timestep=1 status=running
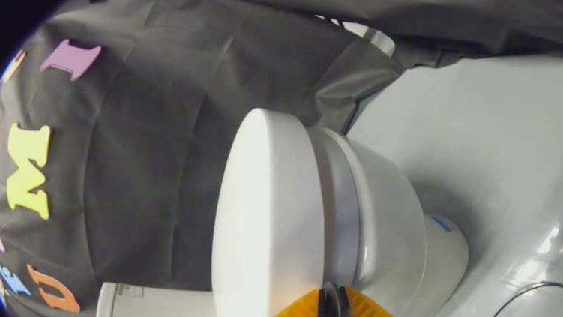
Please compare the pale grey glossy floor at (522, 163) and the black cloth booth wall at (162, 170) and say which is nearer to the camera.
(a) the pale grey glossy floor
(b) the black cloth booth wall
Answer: (a) the pale grey glossy floor
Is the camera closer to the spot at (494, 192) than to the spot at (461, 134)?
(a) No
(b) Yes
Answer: (b) Yes
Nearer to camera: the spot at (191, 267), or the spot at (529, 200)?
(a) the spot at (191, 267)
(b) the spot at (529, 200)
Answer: (b) the spot at (529, 200)
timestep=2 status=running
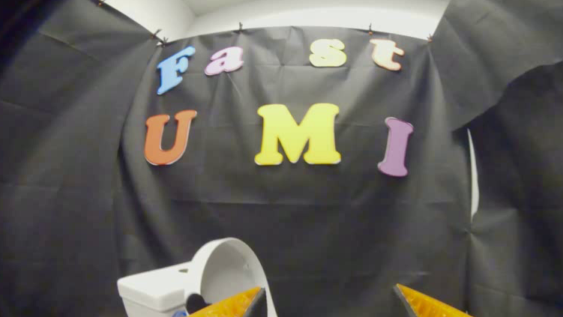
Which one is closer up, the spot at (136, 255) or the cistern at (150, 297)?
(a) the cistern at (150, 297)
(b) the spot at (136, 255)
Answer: (a) the cistern at (150, 297)
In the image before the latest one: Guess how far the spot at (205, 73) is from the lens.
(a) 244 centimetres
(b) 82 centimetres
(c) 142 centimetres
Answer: (b) 82 centimetres
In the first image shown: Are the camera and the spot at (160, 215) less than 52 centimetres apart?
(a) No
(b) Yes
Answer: (a) No
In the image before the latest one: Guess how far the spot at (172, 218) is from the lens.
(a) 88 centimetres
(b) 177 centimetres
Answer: (a) 88 centimetres
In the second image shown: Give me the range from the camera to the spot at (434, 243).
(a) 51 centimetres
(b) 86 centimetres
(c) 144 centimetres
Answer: (b) 86 centimetres
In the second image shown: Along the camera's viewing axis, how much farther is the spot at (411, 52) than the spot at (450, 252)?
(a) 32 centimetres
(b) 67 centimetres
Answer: (a) 32 centimetres
